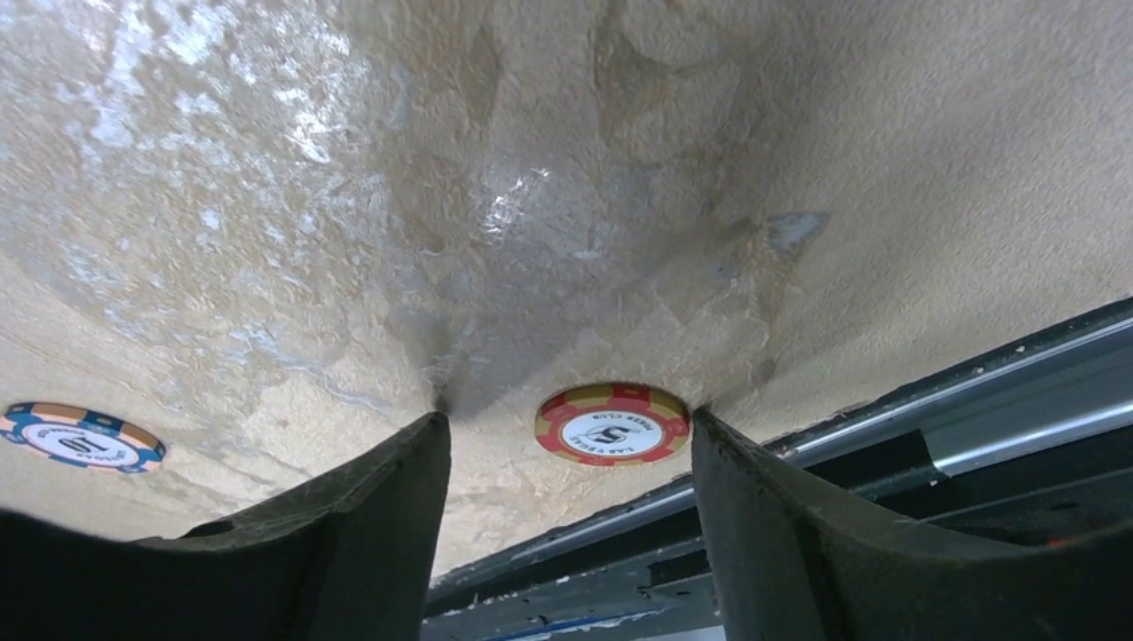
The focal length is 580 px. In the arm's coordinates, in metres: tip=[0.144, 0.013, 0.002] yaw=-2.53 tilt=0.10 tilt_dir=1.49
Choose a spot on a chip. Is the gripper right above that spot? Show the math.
Chip: pixel (72, 434)
Going straight down, the gripper lands at: (569, 429)
Error right in the picture ~ -0.140 m
Error up in the picture ~ -0.013 m
Picture right, in the arm's axes = (cos(yaw), sin(yaw)) = (cos(-2.53), sin(-2.53)) = (-0.819, -0.574)
Picture up, in the arm's axes = (-sin(yaw), cos(yaw)) = (0.574, -0.819)
Move = error right * picture right + error up * picture up = -0.140 * (-0.819, -0.574) + (-0.013) * (0.574, -0.819) = (0.107, 0.091) m
Goal = tip + move = (0.144, 0.013) + (0.107, 0.091) = (0.251, 0.104) m
Length of the move = sqrt(0.107**2 + 0.091**2) = 0.140 m
Lined up (within 0.02 m)? 0.140 >= 0.02, so no
